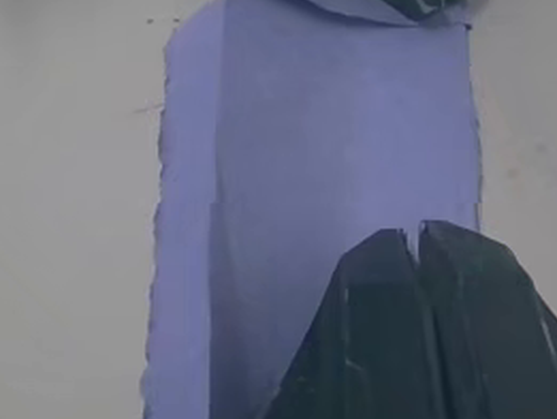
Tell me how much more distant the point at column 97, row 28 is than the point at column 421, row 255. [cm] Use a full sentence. The point at column 97, row 28 is farther from the camera than the point at column 421, row 255 by 4.9 centimetres.
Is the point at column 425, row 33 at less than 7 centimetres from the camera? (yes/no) no
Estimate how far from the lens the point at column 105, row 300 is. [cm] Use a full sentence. From the lens, the point at column 105, row 300 is about 11.3 centimetres away.
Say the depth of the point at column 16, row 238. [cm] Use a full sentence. Measured from the camera, the point at column 16, row 238 is 12.2 centimetres away.
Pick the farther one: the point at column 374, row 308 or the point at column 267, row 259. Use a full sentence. Out of the point at column 374, row 308 and the point at column 267, row 259, the one further from the camera is the point at column 267, row 259.
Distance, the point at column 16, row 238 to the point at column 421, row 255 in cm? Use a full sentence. The straight-line distance between the point at column 16, row 238 and the point at column 421, row 255 is 6.2 centimetres.
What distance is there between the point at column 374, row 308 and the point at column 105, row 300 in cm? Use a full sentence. Going straight from the point at column 374, row 308 to the point at column 105, row 300 covers 4.9 centimetres.
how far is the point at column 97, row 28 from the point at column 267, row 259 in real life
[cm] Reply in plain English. Straight-line distance, the point at column 267, row 259 to the point at column 97, row 28: 5.6 centimetres.
